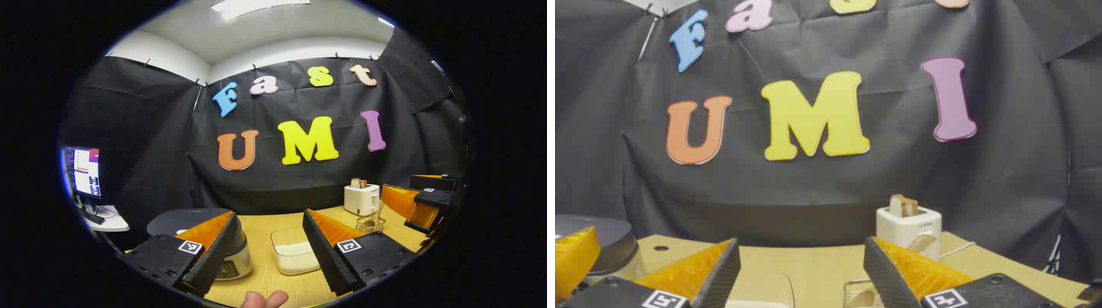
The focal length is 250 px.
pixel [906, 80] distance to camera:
78 cm
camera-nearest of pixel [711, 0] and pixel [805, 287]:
pixel [805, 287]
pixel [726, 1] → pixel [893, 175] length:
119 cm
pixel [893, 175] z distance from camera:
78 cm
